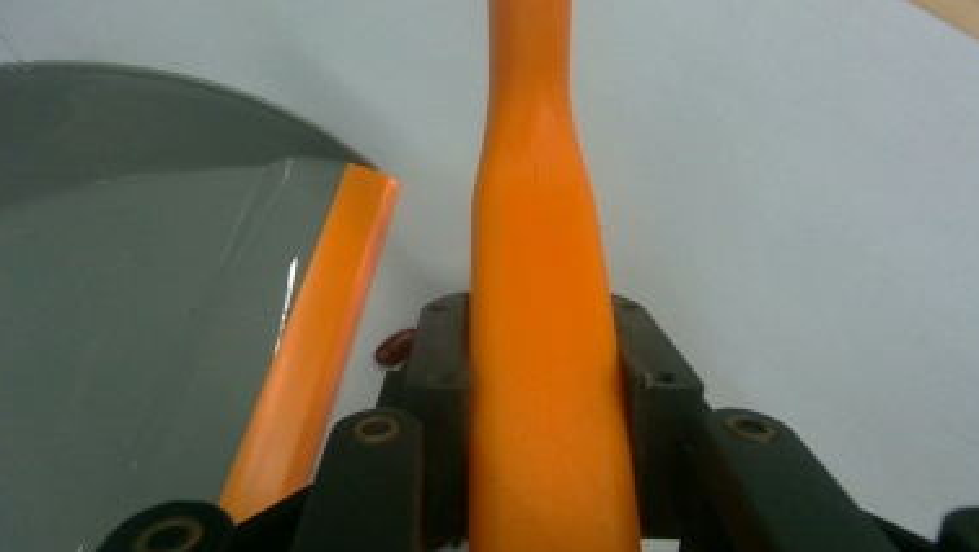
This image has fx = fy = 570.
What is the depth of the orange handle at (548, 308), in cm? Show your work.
Real size: about 2.3 cm
Edge pixels: (470, 308), (612, 308)
Size in the image = 612 - 470 = 142 px
Depth = focal length * real size / size in the image = 570 * 2.3 / 142 = 9.2 cm
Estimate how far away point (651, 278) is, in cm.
16.8
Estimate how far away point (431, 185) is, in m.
0.18
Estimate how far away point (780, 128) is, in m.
0.20
